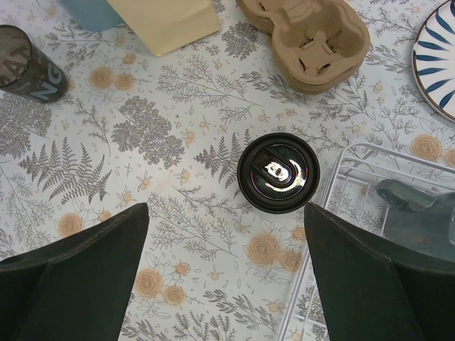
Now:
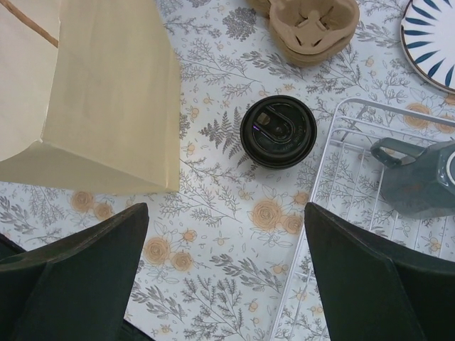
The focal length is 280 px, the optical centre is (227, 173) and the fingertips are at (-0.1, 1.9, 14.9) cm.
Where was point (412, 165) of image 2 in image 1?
[421, 213]
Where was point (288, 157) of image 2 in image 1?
[287, 204]
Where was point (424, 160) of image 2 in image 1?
[434, 211]
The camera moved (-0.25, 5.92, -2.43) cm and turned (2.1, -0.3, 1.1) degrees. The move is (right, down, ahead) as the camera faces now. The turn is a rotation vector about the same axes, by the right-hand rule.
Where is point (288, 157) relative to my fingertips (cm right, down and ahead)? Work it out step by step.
In image 1: (287, 204)
Lens distortion: small
Without the rotation = (287, 204) rotated by (-2.1, 0.3, -1.1) degrees = (290, 213)
Parallax in y = 213 - 157 = 56 px
Pixels from centre = 213 - 173 = 40 px
Depth = (focal length * move down - pixels from centre * move ahead) / parallax = (280 * 5.92 - 40 * (-2.43)) / 56 = (1657.6 - (-97.2)) / 56 = 1754.8 / 56 = 31.3 cm
Right of the camera = (x - centre x) * depth / focal length = (288 - 227) * 31.3 / 280 = 6.8 cm
Down from the camera = (y - centre y) * depth / focal length = (157 - 173) * 31.3 / 280 = -1.8 cm
Offset = (right, down, depth) - fingertips = (6.8, -1.8, 31.3) - (-0.1, 1.9, 14.9) = (6.9, -3.7, 16.4) cm
Between the fingers? no
